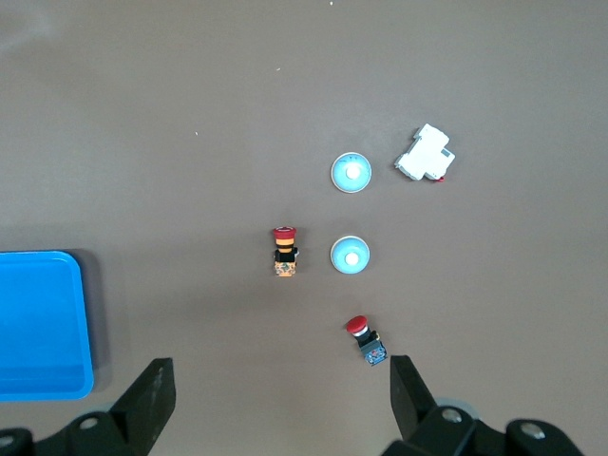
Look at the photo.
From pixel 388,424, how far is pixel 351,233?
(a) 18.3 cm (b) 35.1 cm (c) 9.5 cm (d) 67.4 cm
(b)
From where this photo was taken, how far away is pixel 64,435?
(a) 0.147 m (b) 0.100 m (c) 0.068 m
(b)
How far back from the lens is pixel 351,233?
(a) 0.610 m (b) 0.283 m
(a)
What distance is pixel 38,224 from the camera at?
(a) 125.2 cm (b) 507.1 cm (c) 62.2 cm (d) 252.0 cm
(c)
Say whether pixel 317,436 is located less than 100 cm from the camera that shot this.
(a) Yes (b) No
(a)
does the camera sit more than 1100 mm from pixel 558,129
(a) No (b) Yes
(a)
